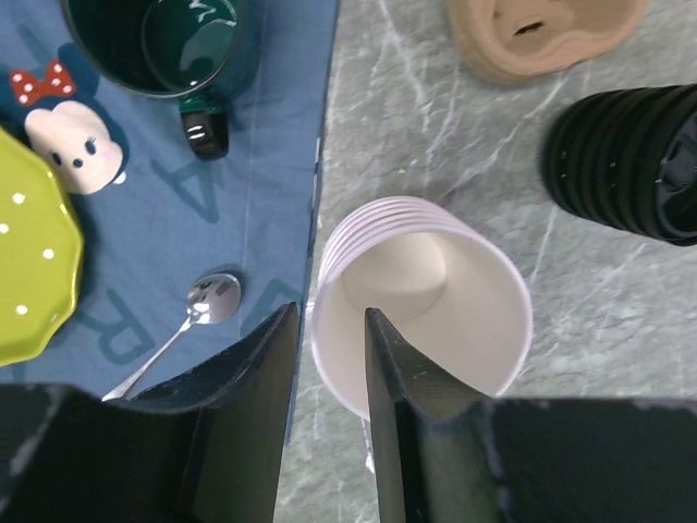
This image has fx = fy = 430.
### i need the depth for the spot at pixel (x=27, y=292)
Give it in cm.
31.7 centimeters

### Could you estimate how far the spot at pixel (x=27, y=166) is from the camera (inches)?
11.4 inches

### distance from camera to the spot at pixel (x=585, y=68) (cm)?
30.9 centimeters

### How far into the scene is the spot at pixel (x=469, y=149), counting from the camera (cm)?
31.9 centimeters

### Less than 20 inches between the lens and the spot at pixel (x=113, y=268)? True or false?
True

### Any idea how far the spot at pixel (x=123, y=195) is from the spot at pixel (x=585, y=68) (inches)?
13.8 inches

